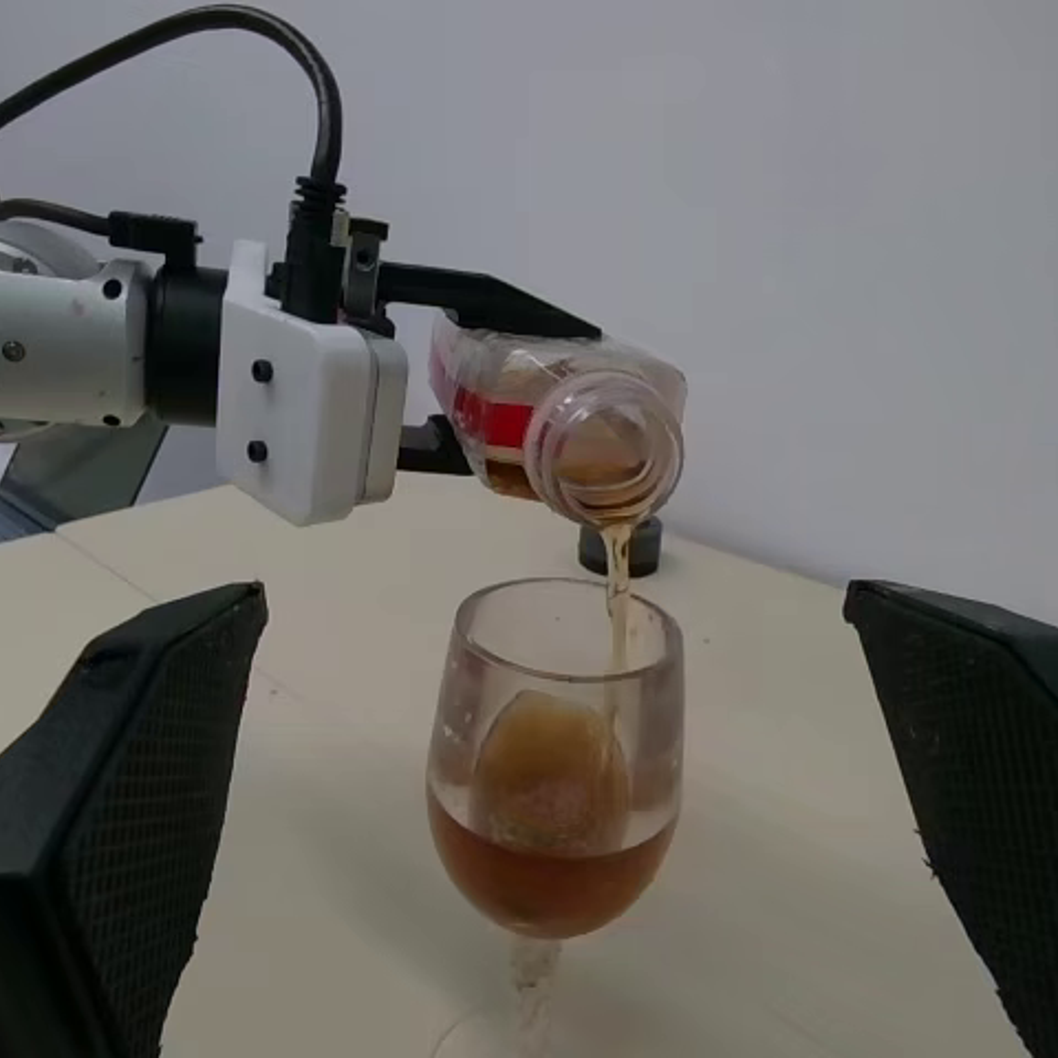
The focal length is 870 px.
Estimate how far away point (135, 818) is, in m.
0.07
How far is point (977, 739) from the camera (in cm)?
7.7
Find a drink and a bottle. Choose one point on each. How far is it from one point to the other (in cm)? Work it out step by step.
Drink: pixel (552, 867), depth ≈ 21.8 cm
Bottle: pixel (552, 419), depth ≈ 20.8 cm
Offset in the image plane ≈ 11.1 cm
Depth offset = 21.8 − 20.8 = 1.0 cm
Distance = √(offset in the image plane² + depth offset²) = √(11.1² + 1.0²) = 11.1 cm
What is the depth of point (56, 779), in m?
0.06
